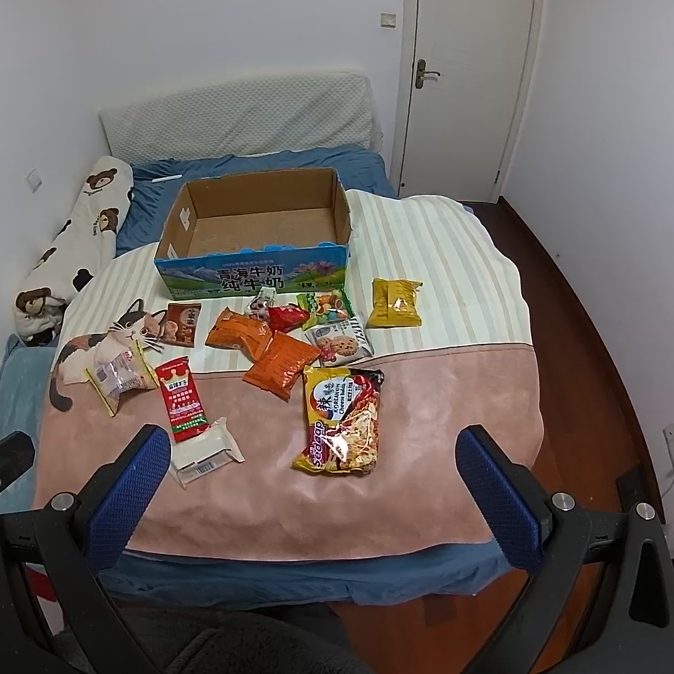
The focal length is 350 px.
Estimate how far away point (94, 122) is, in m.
1.254
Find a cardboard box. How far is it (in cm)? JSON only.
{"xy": [236, 233], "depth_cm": 67.5}
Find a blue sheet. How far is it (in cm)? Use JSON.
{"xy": [452, 567], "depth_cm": 51.4}
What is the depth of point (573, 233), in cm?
142.4
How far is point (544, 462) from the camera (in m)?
1.038
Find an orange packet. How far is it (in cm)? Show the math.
Location: (276, 372)
Edges: (264, 389), (298, 340)
Size in the image = √((298 − 264)² + (389 − 340)²) = 60 px
Real size ≈ 8.9 cm
Depth = focal length × real size / size in the image = 350 × 8.9 / 60 = 51.9 cm
